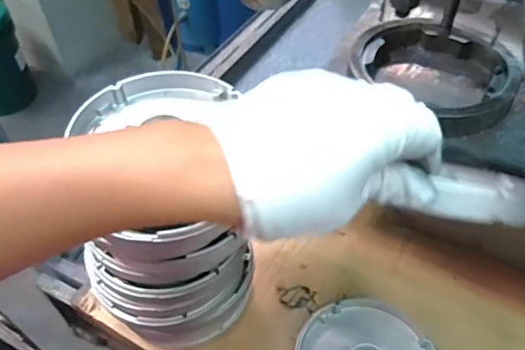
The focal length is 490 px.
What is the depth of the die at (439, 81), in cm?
50.5
